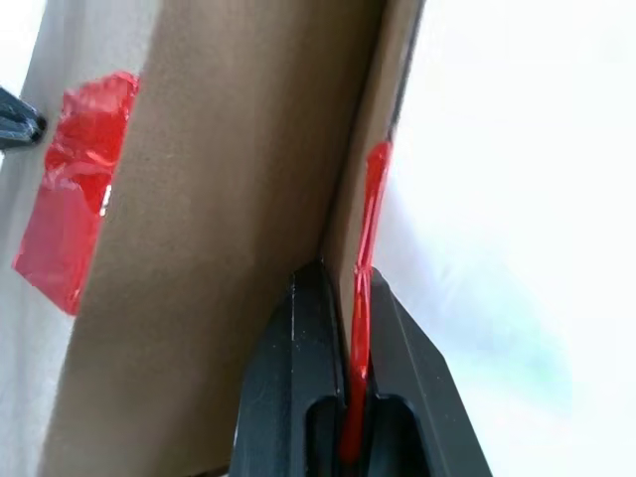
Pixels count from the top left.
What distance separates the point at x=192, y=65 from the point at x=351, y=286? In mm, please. 48 millimetres
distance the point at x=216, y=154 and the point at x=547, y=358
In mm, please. 103 millimetres
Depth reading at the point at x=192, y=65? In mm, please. 68 millimetres
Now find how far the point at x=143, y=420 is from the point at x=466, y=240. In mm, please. 99 millimetres
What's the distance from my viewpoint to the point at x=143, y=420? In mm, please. 79 millimetres
